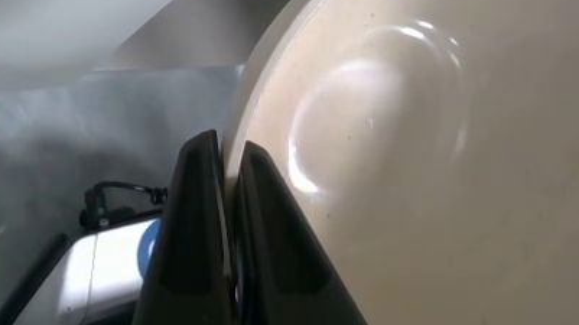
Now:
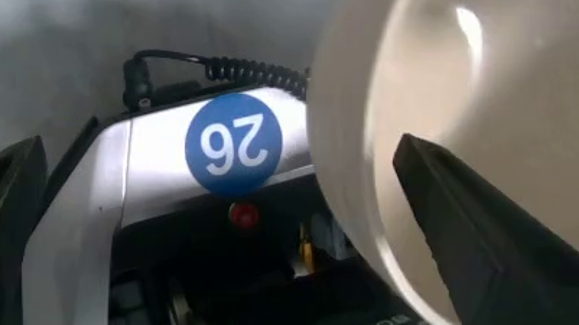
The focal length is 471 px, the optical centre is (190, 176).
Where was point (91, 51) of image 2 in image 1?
[37, 181]
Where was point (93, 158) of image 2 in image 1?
[63, 266]
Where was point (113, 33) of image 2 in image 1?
[57, 167]
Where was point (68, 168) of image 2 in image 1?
[41, 276]
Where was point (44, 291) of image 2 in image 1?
out of view
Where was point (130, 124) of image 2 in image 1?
[95, 238]
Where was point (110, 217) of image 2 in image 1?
[76, 316]
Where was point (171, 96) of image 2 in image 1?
[120, 217]
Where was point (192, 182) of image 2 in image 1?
[143, 285]
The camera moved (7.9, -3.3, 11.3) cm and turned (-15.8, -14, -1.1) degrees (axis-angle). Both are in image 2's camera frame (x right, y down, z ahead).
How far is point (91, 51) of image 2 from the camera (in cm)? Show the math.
Same point in image 1: (37, 181)
Lens distortion: small
Without the rotation = (37, 181) rotated by (15.8, 14, 1.1) degrees = (156, 49)
Shift in x = 156 - 91 = 65 px
Pixels from centre = 156 - 190 = -34 px
Depth = (focal length · move right - pixels from centre · move ahead) / shift = (471 · 7.9 - (-34) · 11.3) / 65 = (3720.9 - (-384.2)) / 65 = 4105.1 / 65 = 63.2 cm
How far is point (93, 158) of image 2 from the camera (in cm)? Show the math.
Same point in image 1: (63, 266)
Lens distortion: small
Without the rotation = (63, 266) rotated by (15.8, 14, 1.1) degrees = (182, 132)
Shift in x = 182 - 93 = 89 px
Pixels from centre = 182 - 190 = -8 px
Depth = (focal length · move right - pixels from centre · move ahead) / shift = (471 · 7.9 - (-8) · 11.3) / 89 = (3720.9 - (-90.4)) / 89 = 3811.3 / 89 = 42.8 cm
